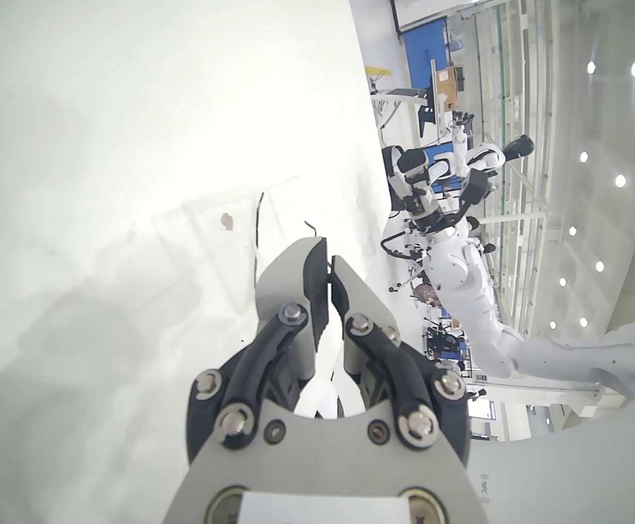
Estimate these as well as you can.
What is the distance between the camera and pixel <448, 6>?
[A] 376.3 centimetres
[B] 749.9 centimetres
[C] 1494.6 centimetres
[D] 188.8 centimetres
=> A
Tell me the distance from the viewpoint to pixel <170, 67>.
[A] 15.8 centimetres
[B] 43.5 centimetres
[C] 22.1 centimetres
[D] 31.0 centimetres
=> A
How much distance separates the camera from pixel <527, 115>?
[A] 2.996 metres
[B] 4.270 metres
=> B
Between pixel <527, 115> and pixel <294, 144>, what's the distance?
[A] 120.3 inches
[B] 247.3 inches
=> B
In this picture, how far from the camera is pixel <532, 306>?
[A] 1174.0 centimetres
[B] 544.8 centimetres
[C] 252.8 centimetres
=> B
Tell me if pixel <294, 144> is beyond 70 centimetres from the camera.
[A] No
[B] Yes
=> A
